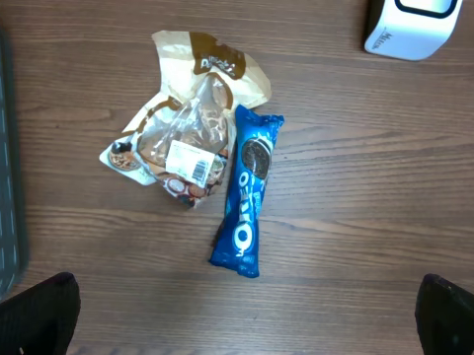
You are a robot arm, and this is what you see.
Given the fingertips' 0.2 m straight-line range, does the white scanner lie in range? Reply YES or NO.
NO
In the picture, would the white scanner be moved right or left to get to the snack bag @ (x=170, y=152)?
left
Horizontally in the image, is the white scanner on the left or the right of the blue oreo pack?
right
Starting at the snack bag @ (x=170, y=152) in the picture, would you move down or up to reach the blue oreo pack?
down
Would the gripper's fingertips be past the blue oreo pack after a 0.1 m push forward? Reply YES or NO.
NO
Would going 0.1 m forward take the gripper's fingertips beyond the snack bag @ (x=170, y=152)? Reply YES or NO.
NO
